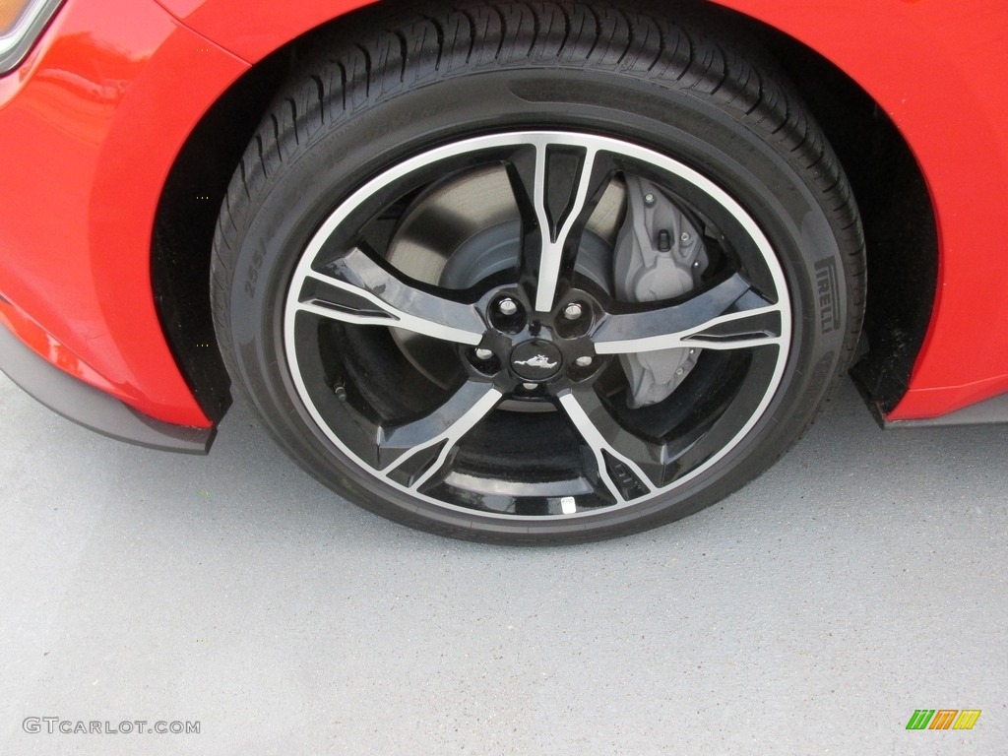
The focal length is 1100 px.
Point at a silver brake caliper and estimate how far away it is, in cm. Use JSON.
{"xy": [656, 277], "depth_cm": 116.8}
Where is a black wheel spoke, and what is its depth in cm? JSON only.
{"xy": [697, 324], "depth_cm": 113.2}
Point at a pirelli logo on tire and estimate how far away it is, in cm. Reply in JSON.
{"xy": [828, 294], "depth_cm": 109.7}
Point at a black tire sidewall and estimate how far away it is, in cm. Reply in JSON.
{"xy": [536, 110], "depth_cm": 100.0}
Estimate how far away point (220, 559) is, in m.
1.320
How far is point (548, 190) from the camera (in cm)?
104.7
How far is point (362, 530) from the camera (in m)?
1.355
